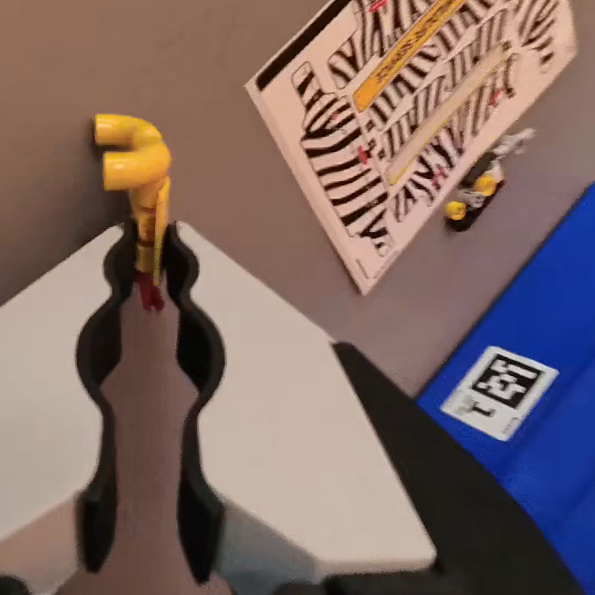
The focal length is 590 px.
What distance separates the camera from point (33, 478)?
0.067 m

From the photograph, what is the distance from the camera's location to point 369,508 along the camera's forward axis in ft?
0.242

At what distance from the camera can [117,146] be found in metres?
0.147

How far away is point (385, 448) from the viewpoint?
0.082 meters

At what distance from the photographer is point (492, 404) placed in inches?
11.51
